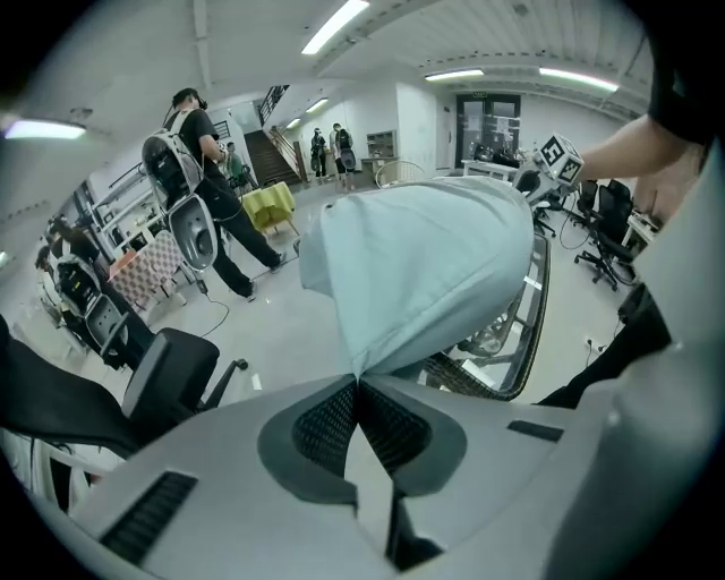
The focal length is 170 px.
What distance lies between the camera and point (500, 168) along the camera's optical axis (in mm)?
1348

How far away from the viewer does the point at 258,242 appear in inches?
53.50

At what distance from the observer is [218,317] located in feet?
4.22

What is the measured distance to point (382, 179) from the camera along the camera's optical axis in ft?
11.79

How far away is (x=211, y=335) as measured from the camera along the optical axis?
1145 millimetres

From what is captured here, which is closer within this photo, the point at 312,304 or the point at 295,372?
the point at 295,372

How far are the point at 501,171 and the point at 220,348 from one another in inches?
125.23

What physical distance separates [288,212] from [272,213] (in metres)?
0.49

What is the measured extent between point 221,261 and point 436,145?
5497 mm

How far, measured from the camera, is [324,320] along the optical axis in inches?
45.31

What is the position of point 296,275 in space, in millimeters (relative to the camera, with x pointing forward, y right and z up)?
(1563, -588, 134)

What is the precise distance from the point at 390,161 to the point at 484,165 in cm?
254.7

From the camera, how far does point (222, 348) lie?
1055mm

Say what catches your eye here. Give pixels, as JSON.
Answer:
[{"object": "pillowcase", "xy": [419, 261]}]

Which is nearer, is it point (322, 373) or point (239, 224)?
point (322, 373)

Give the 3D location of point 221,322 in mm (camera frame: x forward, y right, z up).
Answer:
(1244, -1191, -283)

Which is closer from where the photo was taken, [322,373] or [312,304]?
[322,373]

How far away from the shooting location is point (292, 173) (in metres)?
4.98
